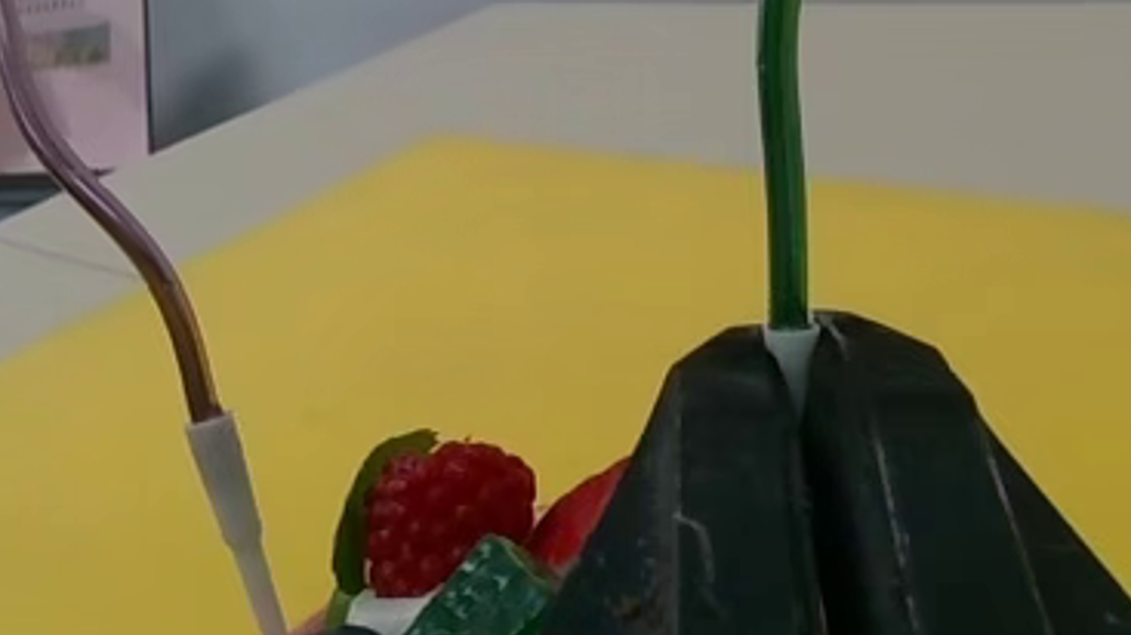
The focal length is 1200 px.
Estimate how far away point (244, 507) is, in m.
0.139
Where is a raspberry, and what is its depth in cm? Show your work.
Position in the image: (454, 497)
Edges: (368, 519), (531, 519)
Span in pixels = 531 - 368 = 163 px
Actual span ≈ 1.7 cm
Depth = focal length * actual span / span in pixels = 1200 * 1.7 / 163 = 12.5 cm
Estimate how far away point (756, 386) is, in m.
0.082
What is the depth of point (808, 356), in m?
0.091
